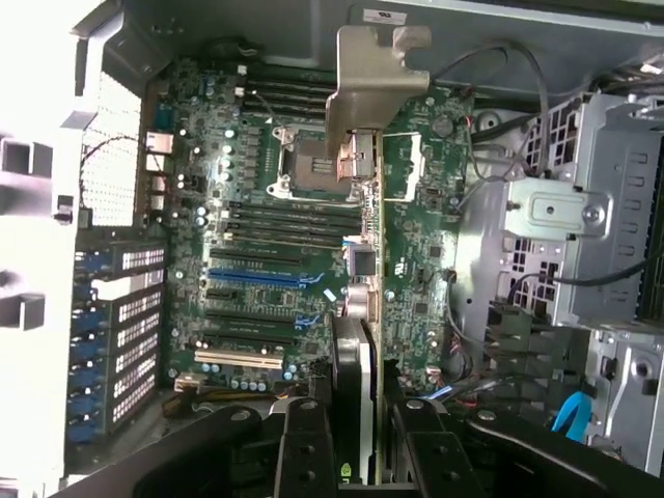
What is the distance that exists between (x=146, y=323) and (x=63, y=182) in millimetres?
158

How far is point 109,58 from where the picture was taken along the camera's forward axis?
0.907 feet

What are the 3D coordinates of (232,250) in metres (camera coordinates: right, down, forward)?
(-0.096, -0.004, 0.399)

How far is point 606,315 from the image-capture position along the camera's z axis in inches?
13.24

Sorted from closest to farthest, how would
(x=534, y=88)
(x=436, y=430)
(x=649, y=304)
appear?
(x=436, y=430), (x=649, y=304), (x=534, y=88)

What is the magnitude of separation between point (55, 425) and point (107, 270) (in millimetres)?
105

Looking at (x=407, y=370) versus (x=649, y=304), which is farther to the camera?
(x=407, y=370)

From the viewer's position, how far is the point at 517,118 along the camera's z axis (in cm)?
41.7

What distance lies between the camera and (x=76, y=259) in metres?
0.270

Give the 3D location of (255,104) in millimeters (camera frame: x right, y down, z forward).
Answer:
(-72, -144, 392)

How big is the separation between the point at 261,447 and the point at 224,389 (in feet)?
1.091

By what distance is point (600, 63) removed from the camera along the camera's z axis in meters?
0.322

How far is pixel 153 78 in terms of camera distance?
14.27 inches

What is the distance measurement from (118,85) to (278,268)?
20.4 cm

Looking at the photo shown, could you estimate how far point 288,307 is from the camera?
408 mm

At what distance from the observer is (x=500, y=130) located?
41.8 centimetres

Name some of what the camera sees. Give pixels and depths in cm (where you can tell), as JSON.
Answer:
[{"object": "motherboard", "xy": [260, 239], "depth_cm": 40.1}, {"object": "silver bracket", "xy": [375, 79]}, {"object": "card", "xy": [366, 354], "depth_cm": 12.7}, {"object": "drive cage", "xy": [613, 209], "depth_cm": 33.4}]

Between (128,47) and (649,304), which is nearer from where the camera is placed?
(128,47)
